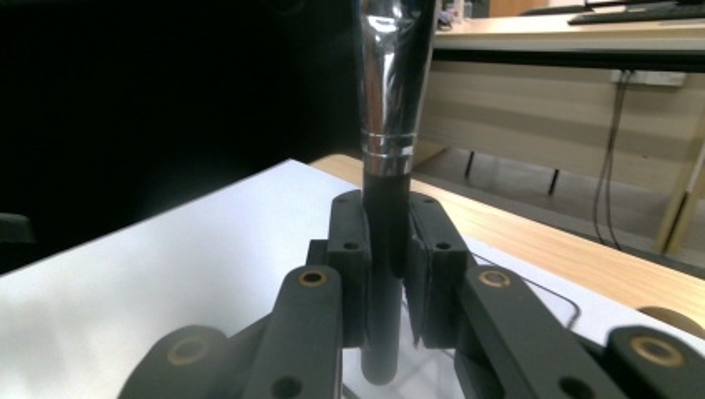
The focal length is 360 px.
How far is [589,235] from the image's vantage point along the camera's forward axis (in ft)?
4.530

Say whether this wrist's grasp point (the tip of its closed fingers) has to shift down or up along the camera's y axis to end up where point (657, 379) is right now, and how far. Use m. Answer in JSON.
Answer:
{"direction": "down", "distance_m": 0.017}

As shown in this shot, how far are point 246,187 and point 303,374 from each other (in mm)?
558

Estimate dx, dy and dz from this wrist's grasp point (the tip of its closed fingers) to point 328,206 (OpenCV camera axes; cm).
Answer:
(-4.1, 0.5, 37.9)

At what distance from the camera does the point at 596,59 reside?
0.813 m

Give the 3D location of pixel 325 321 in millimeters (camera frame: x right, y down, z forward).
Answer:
(-4, 20, 58)

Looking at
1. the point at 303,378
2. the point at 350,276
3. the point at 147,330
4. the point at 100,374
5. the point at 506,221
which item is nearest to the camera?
the point at 303,378

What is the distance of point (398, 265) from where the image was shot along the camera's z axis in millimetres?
89

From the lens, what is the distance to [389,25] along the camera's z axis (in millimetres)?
66

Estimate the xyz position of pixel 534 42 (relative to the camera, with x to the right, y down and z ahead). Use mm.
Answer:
(505, -432, 992)

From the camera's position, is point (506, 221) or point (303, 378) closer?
point (303, 378)

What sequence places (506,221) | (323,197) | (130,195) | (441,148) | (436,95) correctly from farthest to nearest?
(441,148) > (436,95) > (130,195) > (323,197) > (506,221)

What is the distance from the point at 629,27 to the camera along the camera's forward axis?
1.061 meters

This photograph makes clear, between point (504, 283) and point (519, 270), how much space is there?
31.8 cm

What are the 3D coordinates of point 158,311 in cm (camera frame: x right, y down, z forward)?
(-19.1, 11.2, 35.5)

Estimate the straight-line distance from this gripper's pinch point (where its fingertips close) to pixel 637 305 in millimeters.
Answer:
334

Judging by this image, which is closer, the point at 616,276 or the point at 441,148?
the point at 616,276

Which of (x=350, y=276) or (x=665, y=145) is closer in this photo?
(x=350, y=276)

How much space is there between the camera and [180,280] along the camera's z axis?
39.6 centimetres

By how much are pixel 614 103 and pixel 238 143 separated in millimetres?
1153

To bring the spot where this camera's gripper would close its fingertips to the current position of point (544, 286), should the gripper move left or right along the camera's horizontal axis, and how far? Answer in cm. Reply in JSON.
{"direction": "right", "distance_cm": 16.5}

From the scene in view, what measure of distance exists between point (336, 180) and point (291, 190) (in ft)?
0.230

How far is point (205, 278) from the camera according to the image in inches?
15.45

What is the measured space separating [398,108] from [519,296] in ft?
0.130

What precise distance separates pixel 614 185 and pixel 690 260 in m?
0.392

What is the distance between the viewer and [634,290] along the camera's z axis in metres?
0.335

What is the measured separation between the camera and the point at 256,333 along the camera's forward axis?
6.4 cm
